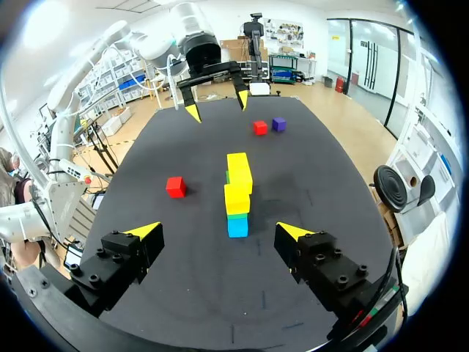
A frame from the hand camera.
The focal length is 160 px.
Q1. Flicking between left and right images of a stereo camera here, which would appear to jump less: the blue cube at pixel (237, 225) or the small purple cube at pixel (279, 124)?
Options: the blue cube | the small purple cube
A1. the small purple cube

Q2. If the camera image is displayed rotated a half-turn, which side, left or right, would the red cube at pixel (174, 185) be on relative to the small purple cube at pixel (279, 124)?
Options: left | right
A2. right

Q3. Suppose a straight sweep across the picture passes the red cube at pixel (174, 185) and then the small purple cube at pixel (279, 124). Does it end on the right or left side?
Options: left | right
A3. right

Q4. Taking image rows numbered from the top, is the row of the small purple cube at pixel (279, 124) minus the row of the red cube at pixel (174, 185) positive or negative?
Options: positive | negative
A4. negative

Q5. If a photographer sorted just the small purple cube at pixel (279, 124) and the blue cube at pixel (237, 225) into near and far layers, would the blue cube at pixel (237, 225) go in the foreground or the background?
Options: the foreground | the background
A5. the foreground

